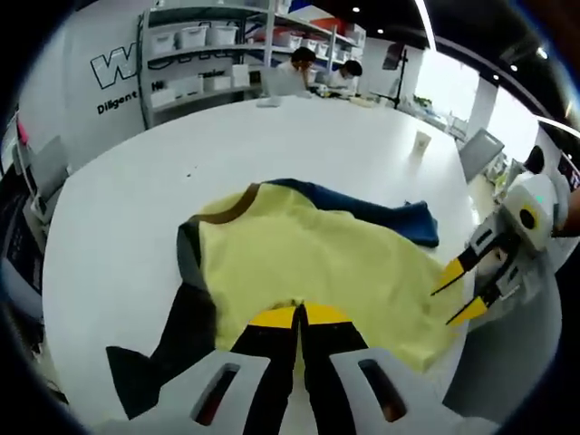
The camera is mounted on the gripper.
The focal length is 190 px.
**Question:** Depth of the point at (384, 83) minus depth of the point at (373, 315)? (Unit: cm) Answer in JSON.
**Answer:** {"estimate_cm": 336.5}

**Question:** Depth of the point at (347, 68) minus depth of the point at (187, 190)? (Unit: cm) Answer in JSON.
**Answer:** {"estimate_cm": 123.6}

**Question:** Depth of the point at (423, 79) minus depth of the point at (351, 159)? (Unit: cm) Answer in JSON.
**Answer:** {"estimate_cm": 270.9}

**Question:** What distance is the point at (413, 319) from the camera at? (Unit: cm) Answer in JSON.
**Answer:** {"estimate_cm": 18.5}

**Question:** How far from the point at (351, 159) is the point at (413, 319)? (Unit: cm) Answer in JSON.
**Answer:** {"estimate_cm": 40.7}

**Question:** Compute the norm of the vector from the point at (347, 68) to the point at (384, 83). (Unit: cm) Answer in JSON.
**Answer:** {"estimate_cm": 312.5}

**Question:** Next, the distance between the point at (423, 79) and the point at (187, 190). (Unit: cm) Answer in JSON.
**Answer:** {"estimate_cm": 584.5}

